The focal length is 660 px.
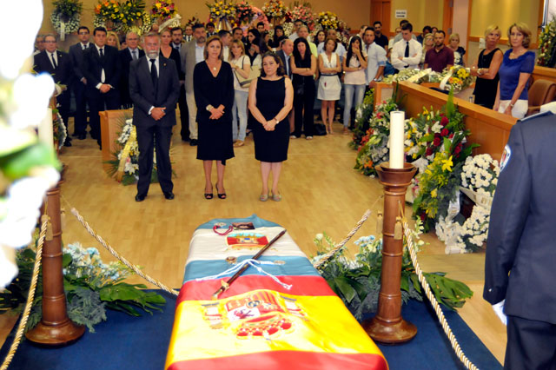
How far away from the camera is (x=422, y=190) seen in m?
5.61

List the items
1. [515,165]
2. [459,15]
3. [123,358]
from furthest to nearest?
[459,15] → [123,358] → [515,165]

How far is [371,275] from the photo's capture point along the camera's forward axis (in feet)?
12.6

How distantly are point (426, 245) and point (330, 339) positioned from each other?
3108mm

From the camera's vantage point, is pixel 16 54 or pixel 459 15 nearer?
pixel 16 54

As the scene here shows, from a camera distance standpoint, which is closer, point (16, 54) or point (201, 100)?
point (16, 54)

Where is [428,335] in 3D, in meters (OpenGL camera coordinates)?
(0.79, -0.79, -3.47)

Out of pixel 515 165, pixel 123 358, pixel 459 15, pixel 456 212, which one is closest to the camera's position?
pixel 515 165

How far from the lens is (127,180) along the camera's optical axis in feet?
24.3

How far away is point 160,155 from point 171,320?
10.5 ft

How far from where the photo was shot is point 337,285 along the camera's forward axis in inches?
148

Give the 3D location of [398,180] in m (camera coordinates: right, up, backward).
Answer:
(0.58, 0.02, -3.17)

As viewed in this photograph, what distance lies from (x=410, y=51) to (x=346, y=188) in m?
4.27

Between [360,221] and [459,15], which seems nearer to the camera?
[360,221]

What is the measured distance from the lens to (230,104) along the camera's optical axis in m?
6.58

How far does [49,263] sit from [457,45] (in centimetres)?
1005

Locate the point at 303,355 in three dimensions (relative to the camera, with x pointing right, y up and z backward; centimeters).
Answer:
(8, -57, -219)

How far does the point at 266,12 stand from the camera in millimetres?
12805

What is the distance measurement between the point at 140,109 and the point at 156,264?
7.25 ft

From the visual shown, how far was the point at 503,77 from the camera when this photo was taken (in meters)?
6.88

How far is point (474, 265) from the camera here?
15.1ft

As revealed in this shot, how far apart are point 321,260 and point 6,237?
3632 millimetres

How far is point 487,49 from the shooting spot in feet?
25.9
